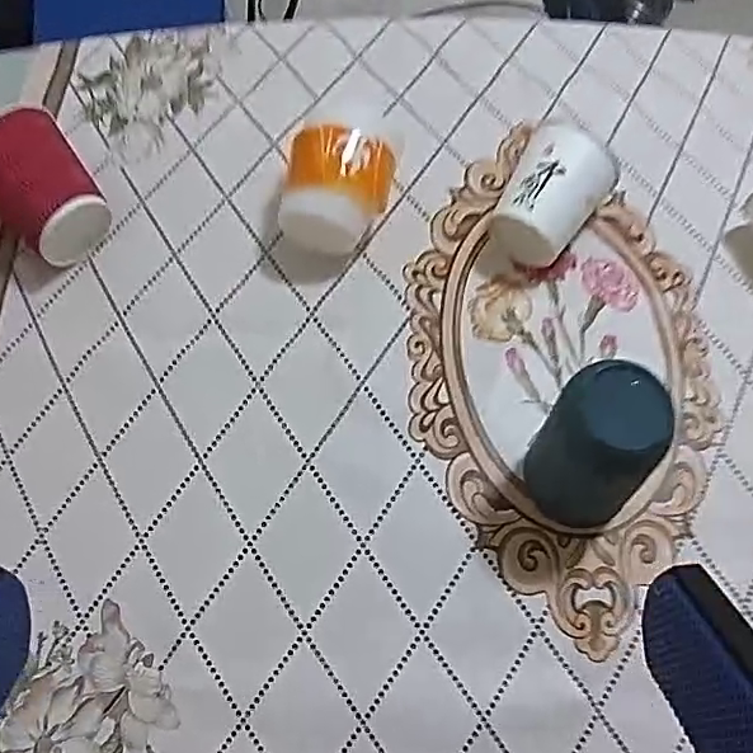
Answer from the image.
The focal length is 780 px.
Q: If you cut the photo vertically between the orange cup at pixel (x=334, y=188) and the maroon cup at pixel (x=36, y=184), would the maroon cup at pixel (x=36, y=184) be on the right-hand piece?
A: no
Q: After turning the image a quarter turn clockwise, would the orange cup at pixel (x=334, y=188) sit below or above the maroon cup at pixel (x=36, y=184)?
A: below
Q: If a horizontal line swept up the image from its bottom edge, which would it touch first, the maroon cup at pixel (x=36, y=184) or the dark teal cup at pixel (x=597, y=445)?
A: the dark teal cup
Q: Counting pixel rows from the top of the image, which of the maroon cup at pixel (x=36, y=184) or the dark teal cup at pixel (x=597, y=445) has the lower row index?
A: the maroon cup
